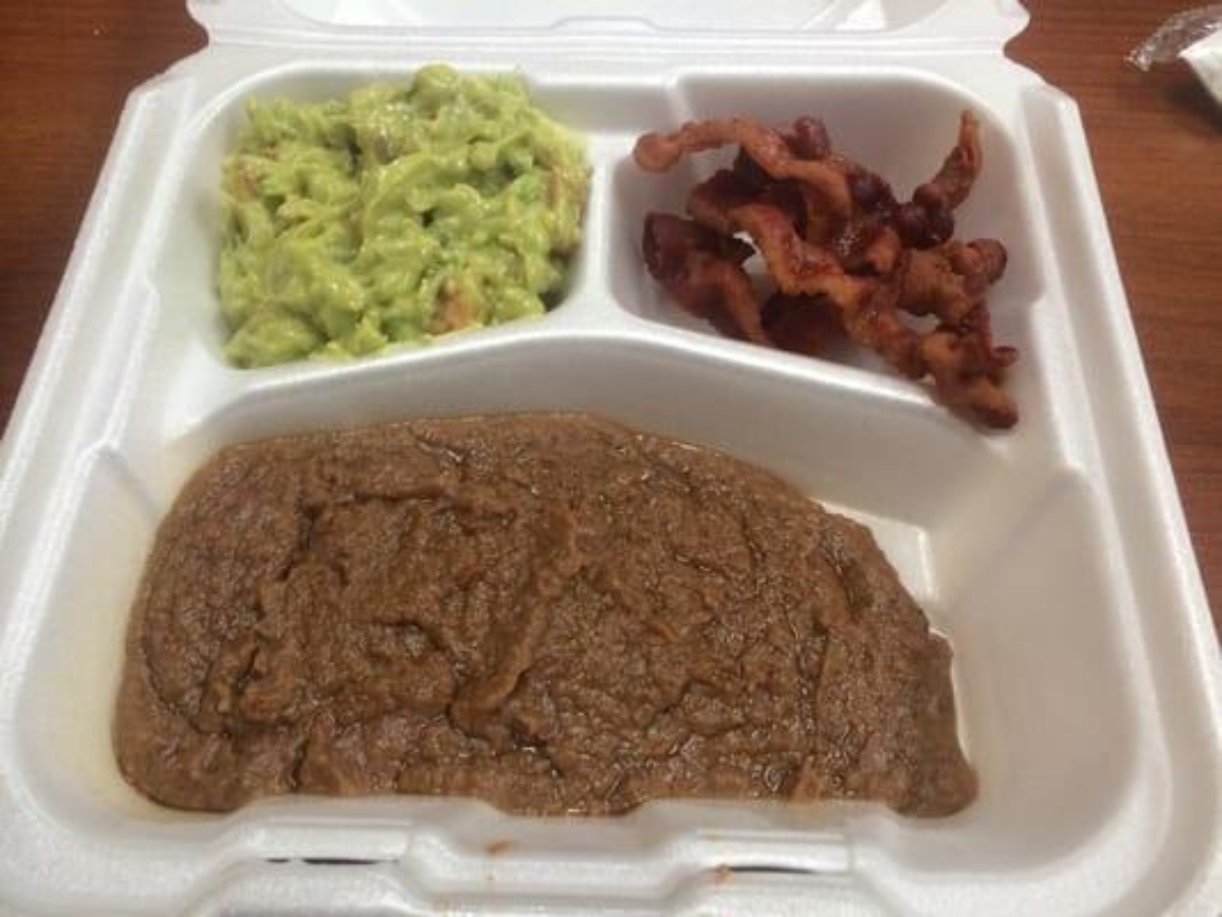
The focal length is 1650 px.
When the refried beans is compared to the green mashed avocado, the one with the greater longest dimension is the refried beans.
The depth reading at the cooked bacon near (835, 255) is 0.374 metres.
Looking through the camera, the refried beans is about 0.334 metres away.
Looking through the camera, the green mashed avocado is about 0.374 metres away.
